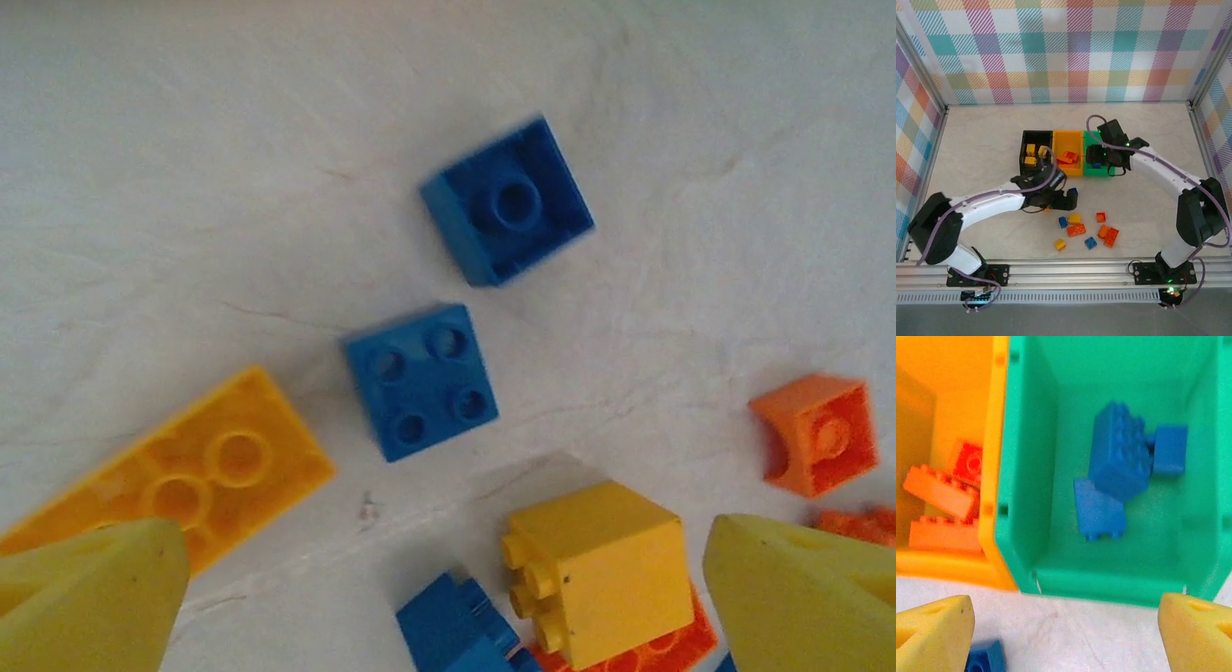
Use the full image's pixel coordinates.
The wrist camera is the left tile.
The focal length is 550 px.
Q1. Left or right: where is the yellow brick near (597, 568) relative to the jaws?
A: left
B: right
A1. B

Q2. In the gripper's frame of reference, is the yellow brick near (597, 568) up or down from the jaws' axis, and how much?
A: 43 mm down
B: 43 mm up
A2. A

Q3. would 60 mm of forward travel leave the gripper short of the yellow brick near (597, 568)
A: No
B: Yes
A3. A

